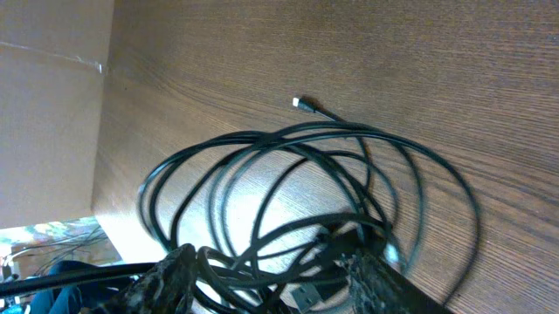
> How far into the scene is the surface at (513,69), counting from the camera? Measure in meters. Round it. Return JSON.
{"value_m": 0.18}
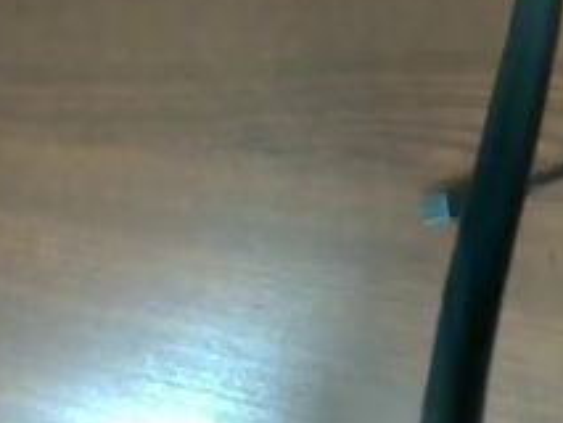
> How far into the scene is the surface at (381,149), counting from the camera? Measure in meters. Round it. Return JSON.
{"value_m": 0.39}
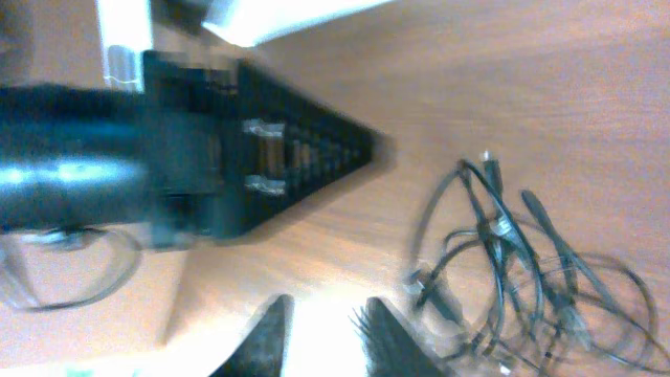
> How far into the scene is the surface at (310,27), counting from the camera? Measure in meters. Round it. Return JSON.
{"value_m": 0.74}
